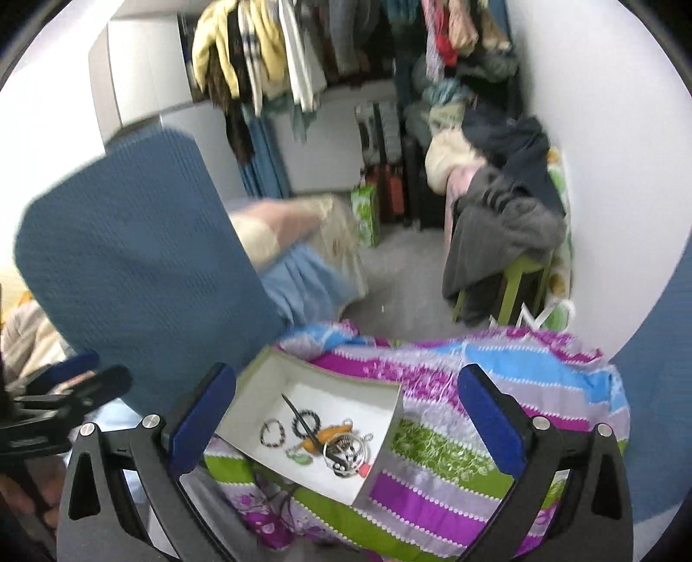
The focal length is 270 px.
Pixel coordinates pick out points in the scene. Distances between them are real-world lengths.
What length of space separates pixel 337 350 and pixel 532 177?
2.950ft

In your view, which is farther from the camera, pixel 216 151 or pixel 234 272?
pixel 216 151

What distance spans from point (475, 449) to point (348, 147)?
7.643 feet

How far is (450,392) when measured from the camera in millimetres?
404

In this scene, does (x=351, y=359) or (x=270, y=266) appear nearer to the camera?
(x=351, y=359)

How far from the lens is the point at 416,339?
1044mm

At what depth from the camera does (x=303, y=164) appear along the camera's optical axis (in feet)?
7.780

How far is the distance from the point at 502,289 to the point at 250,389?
94.4cm

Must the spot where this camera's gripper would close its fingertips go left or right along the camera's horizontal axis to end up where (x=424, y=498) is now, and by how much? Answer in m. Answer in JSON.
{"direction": "right", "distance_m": 0.115}

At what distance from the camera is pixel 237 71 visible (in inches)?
37.19

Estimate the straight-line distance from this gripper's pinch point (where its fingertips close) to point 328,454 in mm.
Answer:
326

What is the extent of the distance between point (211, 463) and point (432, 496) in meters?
0.337

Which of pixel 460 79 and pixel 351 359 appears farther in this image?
pixel 460 79

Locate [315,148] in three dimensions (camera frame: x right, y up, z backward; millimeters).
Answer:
(-270, 1292, -2213)

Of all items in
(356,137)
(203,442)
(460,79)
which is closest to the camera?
(203,442)

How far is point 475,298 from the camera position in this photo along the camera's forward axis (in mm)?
954

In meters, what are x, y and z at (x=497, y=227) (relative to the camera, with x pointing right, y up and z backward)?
(0.439, 0.175, -0.656)

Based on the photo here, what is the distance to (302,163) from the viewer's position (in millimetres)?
2360

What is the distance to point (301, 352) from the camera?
507 mm

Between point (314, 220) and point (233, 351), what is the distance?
406 mm

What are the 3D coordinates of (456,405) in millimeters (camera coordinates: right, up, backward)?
(188, -197, -388)

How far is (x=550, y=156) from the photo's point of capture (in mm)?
701

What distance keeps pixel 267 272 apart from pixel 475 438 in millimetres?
537

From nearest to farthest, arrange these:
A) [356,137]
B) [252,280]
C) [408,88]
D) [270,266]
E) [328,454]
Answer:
[328,454] < [252,280] < [270,266] < [408,88] < [356,137]

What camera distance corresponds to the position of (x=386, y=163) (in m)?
1.529

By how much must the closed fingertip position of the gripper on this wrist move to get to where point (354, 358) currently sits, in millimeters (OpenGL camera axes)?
(19, -102, -387)

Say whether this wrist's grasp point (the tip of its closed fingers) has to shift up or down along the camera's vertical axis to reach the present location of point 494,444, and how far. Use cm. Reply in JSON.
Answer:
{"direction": "down", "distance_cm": 1.9}
